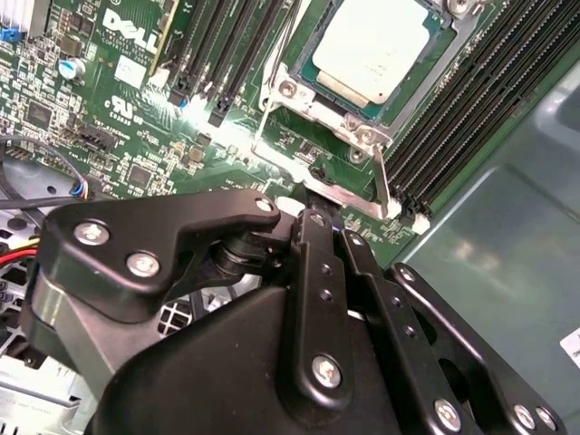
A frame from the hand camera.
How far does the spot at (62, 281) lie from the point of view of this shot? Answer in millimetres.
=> 67
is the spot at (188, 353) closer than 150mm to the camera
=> yes
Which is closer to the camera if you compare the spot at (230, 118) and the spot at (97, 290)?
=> spot at (97, 290)
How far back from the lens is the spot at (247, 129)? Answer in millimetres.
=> 191
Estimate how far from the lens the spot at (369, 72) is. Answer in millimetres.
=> 168
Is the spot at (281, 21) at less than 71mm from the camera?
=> no
